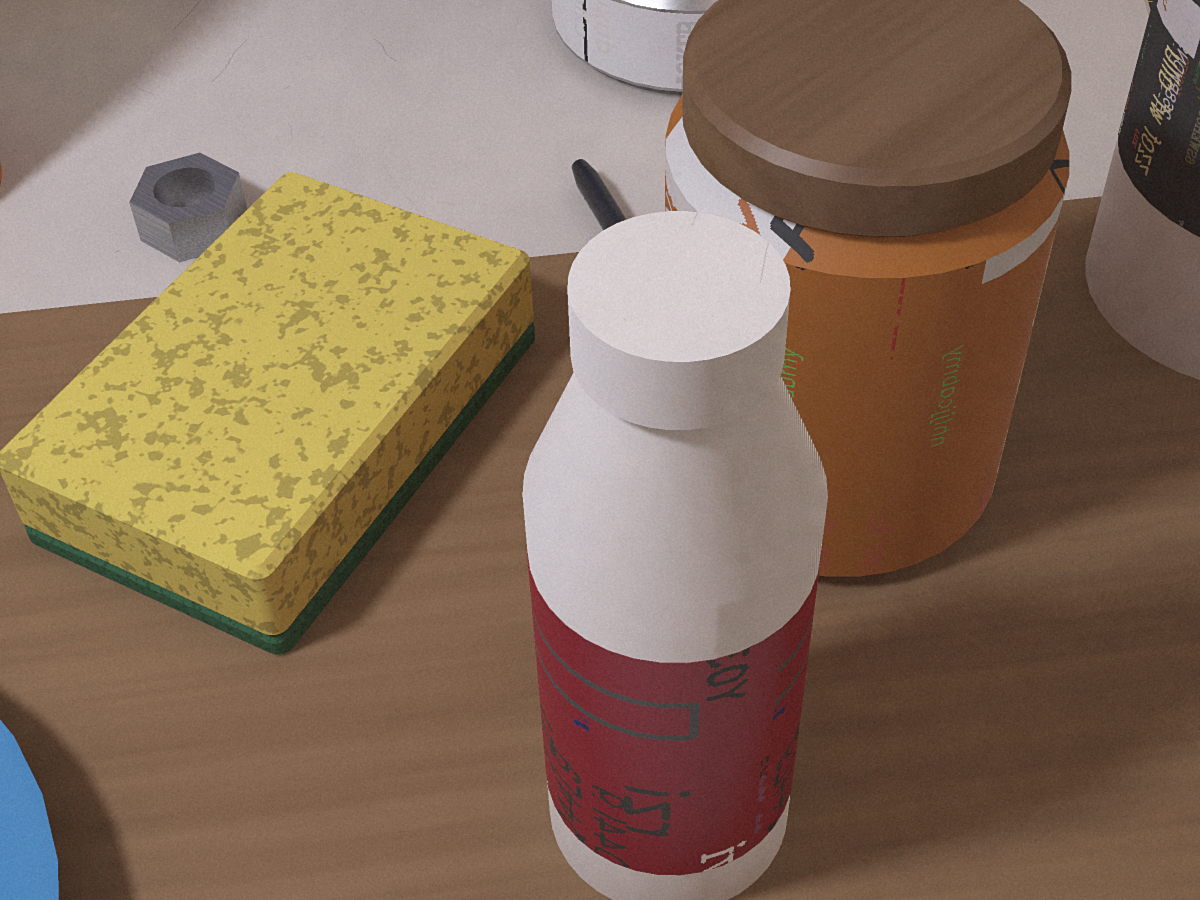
The photo places the nut seen at 186,204 at a depth of 452 mm.
Along the camera's viewing axis, pixel 425,209 is 451 mm out.
Of pixel 655,188 and the bottle seen at 673,562, nearest the camera position is the bottle seen at 673,562.
From the look of it, the sponge seen at 274,408 is 359 mm from the camera.
The jar seen at 887,234 has a depth from the camera of 287 mm.
From the look of it, pixel 791,427 is 239 mm from the camera.
From pixel 627,233 to the nut seen at 186,204 it is 254 mm.
From the lens, pixel 627,233 is about 230 mm away.
